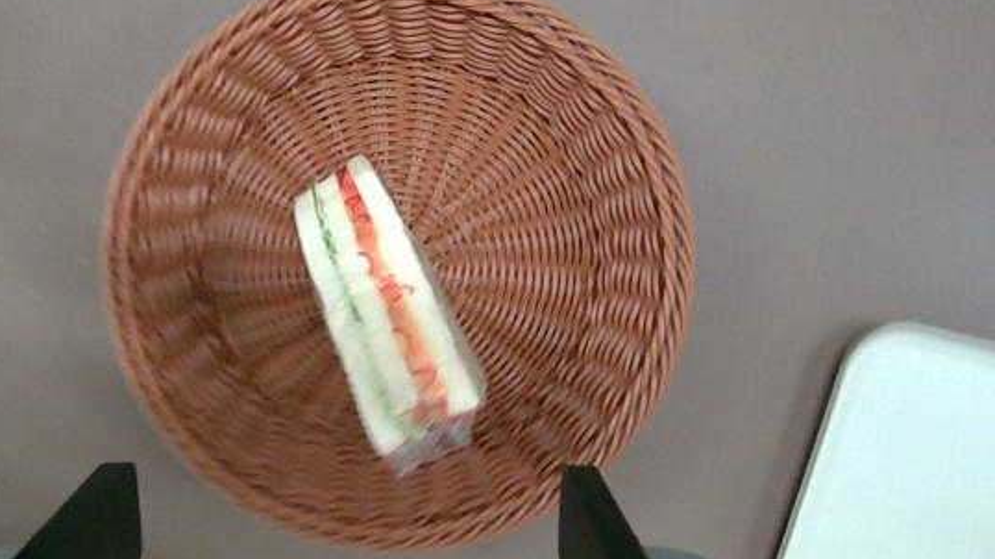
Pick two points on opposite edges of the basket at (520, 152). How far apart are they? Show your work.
Actual span ~ 29.0 cm
Edge pixels: (104, 258), (690, 258)
Apparent span = 690 - 104 = 586 px
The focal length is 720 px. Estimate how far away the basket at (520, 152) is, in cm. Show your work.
Depth = focal length * actual span / apparent span = 720 * 29.0 / 586 = 35.6 cm
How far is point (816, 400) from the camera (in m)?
0.422
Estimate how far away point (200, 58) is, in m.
0.343
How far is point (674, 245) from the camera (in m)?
0.350
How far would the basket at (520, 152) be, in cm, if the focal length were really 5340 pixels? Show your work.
Depth = focal length * actual span / apparent span = 5340 * 29.0 / 586 = 264.3 cm
